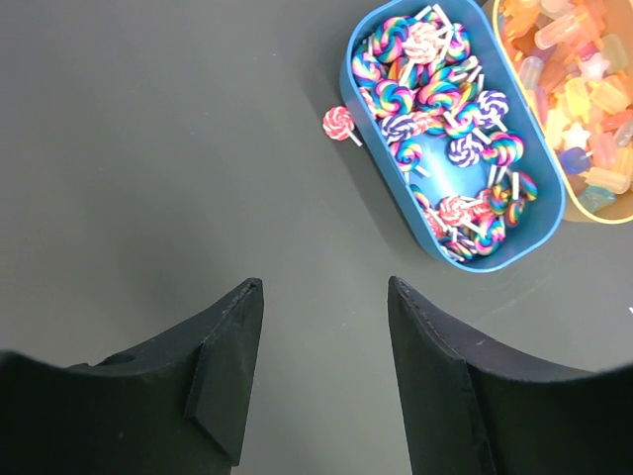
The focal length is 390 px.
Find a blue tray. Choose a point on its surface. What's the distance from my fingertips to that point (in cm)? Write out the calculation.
Where the fingertips would meet: at (324, 288), depth ≈ 14.9 cm
Blue tray: at (449, 180), depth ≈ 29.4 cm
Ahead = object depth − fingertip depth = 29.4 − 14.9 = 14.5 cm
Right of the fingertips ≈ 9.6 cm
Down from the fingertips ≈ -6.3 cm
Straight-line distance = √(ahead² + right² + down²) = √(14.5² + 9.6² + (-6.3)²) = 18.5 cm
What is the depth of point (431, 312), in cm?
10.7
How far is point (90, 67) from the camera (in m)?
0.265
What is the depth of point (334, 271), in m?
0.293
